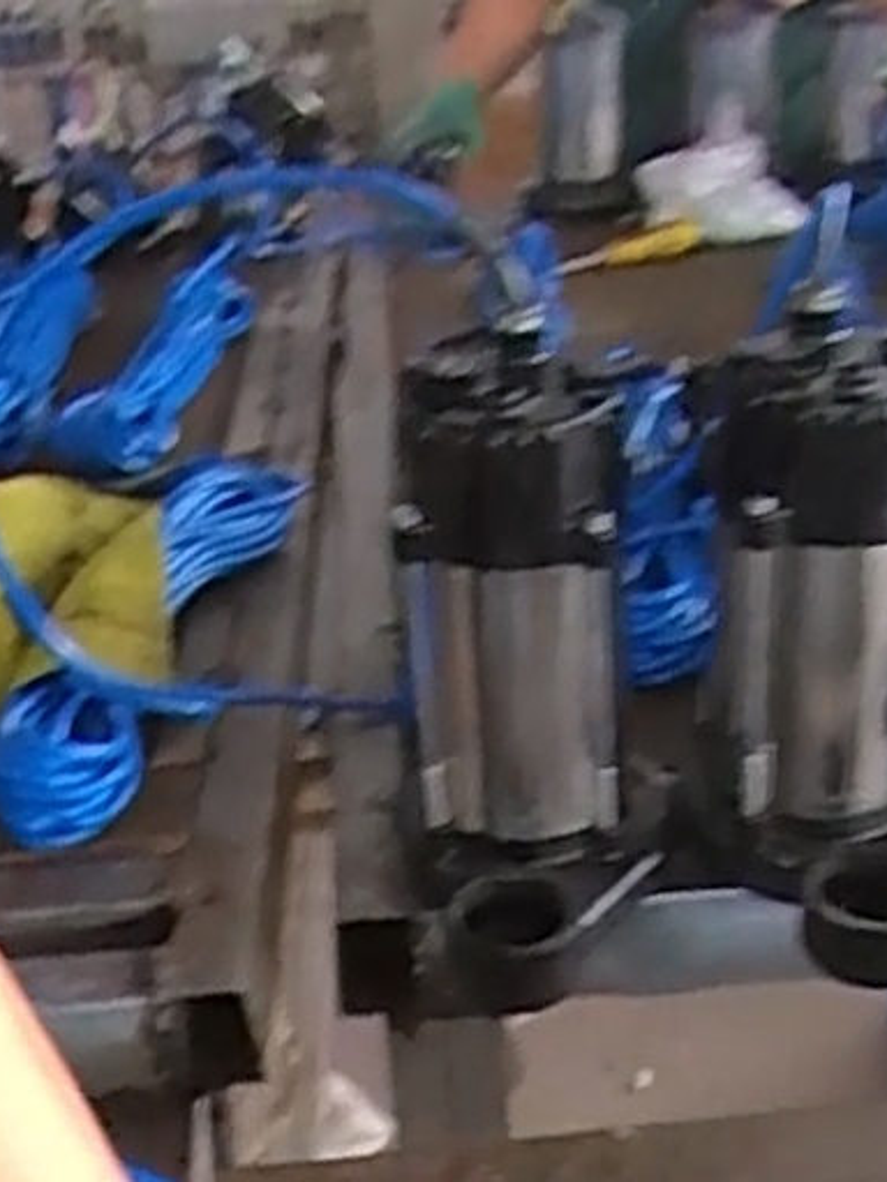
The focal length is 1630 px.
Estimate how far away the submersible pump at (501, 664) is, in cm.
67.3
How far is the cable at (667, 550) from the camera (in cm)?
93.7
